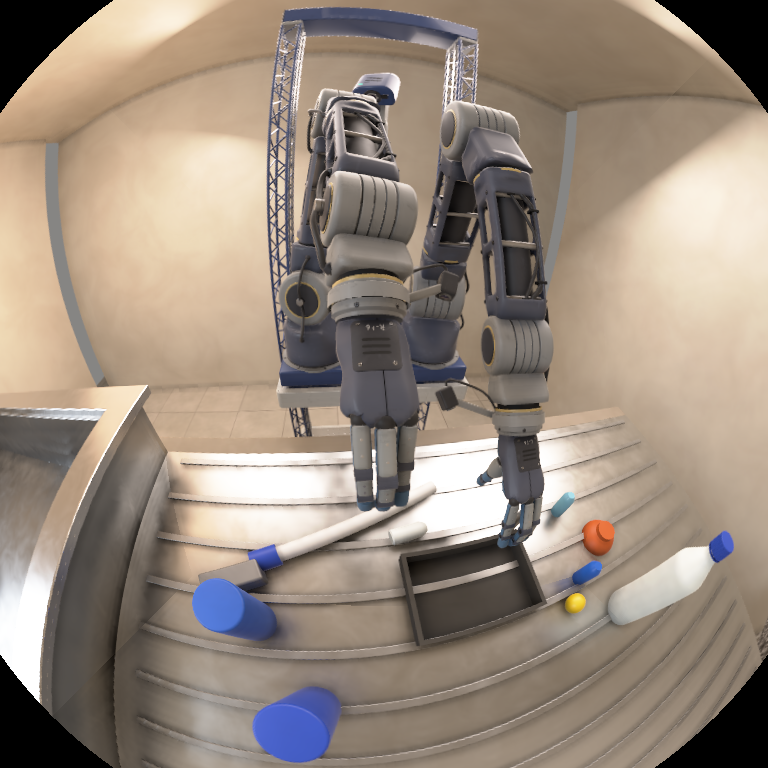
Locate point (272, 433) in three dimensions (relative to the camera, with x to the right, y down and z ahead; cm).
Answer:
(-69.0, 30.6, 164.2)

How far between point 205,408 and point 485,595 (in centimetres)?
204.1

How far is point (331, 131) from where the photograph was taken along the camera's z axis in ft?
0.830

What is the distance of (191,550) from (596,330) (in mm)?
1879

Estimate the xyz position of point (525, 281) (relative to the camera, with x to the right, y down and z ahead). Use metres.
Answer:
(0.158, -0.114, 0.274)

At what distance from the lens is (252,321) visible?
1718 millimetres

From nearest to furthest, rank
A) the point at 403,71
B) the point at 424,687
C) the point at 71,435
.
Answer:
the point at 424,687 → the point at 71,435 → the point at 403,71

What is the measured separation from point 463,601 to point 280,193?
182.4 centimetres

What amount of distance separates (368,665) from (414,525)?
20.9 centimetres

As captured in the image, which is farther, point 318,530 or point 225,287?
point 225,287

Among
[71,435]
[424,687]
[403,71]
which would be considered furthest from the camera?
[403,71]

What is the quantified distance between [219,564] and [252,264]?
165.5 cm

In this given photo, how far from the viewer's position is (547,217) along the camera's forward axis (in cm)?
153.0

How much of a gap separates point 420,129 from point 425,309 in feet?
4.655

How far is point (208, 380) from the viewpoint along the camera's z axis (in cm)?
191.8

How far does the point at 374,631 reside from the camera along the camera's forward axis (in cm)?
25.6

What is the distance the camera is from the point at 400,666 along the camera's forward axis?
0.217 meters

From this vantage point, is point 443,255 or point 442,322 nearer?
point 443,255

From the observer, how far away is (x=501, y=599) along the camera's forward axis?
11.22 inches

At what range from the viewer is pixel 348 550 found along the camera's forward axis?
349 millimetres

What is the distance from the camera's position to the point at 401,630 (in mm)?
258

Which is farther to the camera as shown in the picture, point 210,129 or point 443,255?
point 210,129

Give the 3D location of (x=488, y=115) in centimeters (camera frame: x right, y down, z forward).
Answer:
(13.9, -35.6, 23.6)
